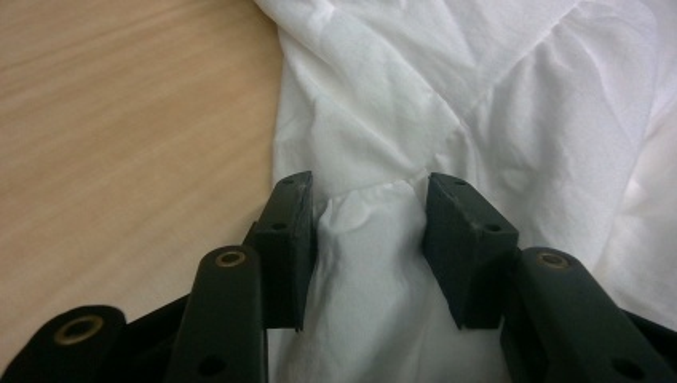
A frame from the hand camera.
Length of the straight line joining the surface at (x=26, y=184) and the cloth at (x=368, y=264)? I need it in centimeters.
12.2 cm.

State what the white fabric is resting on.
The white fabric is resting on a light brown, wood-grained surface.

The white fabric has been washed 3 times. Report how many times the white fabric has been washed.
The white fabric has been washed 3 times.

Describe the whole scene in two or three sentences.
A black two-fingered gripper reaches in from the bottom of the view, with a fold of crumpled white fabric between its fingers. The fabric lies on a light brown surface with a wood-like grain, which is bare on the left.

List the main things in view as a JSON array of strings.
["white fabric", "black gripper fingers", "light brown wood-grained surface"]

